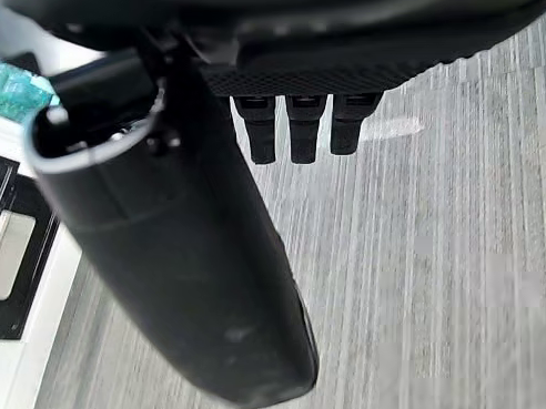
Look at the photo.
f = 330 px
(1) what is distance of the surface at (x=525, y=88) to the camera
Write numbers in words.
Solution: fifty-seven centimetres
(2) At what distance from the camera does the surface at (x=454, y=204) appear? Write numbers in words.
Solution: fifty-nine centimetres
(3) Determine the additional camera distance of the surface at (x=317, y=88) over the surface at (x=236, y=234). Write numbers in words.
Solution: three centimetres
